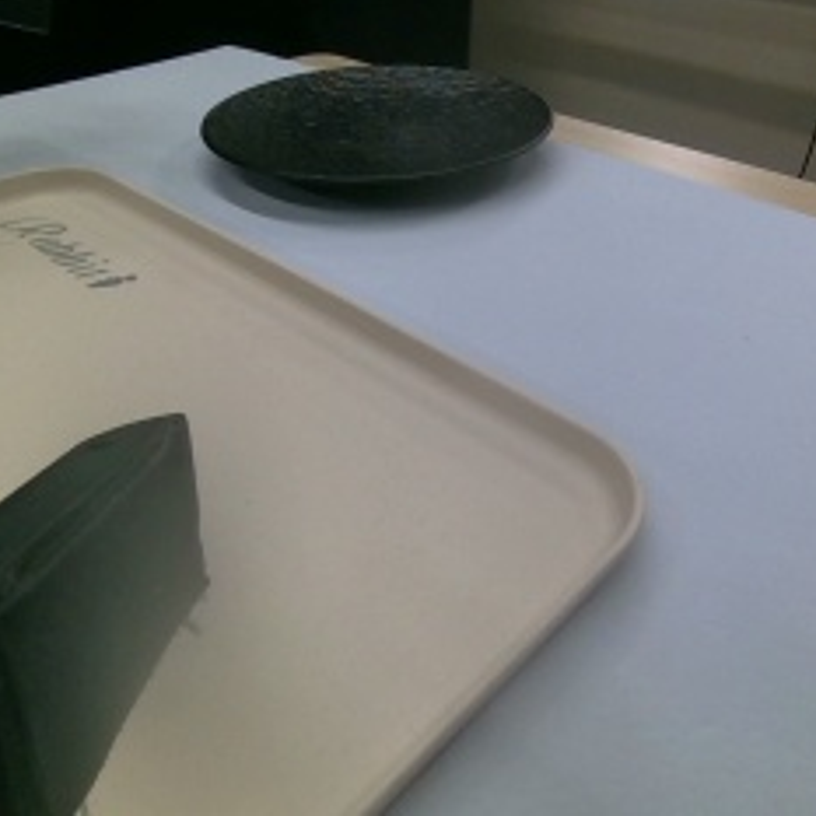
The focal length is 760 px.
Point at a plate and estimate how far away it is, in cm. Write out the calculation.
Position in the image: (365, 124)
Edge pixels: (201, 127), (548, 127)
Span in pixels = 548 - 201 = 347 px
Physical span: about 20.3 cm
Distance = focal length * physical span / span in pixels = 760 * 20.3 / 347 = 44.5 cm
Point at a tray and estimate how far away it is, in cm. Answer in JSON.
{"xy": [5, 316], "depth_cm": 30.7}
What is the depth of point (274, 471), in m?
0.241
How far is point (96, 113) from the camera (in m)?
0.520
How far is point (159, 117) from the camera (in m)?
0.516
